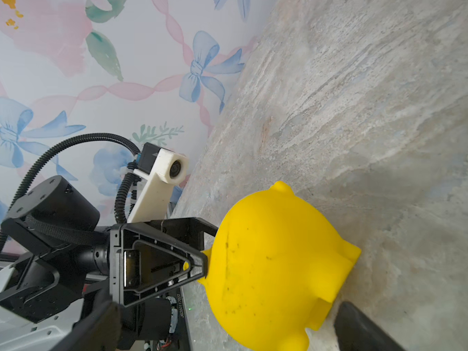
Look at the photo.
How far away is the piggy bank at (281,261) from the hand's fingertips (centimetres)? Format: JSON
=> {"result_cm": 6.1}
